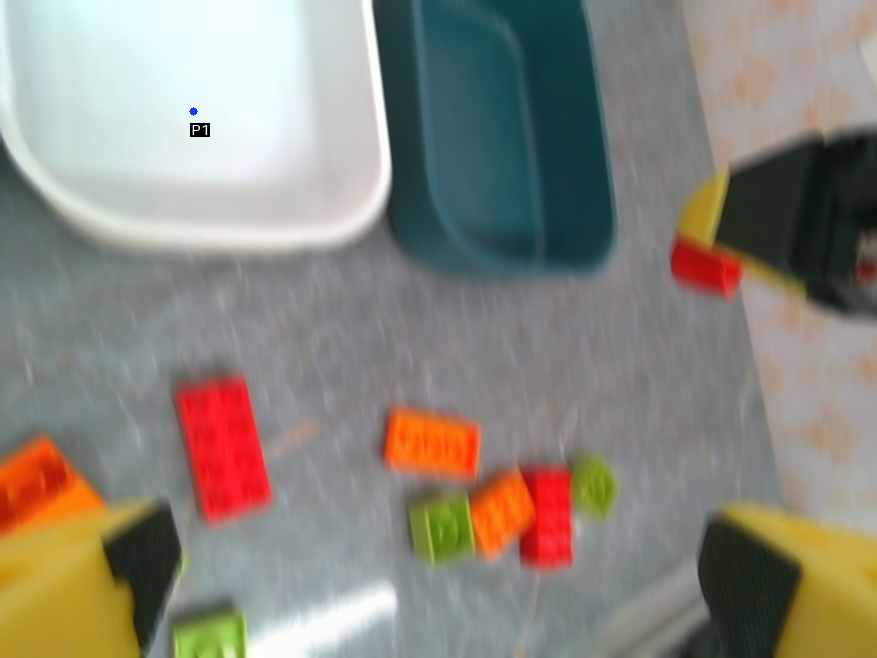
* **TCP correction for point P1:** 13.4 centimeters left, 5.2 centimeters up
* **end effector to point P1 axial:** 24.1 centimeters
